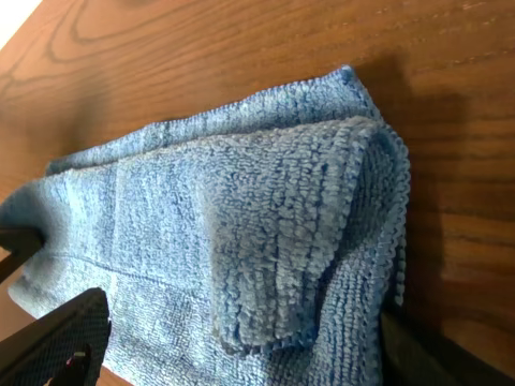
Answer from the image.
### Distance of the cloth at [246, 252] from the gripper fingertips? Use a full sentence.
The Euclidean distance from the gripper fingertips to the cloth at [246, 252] is 1.8cm.

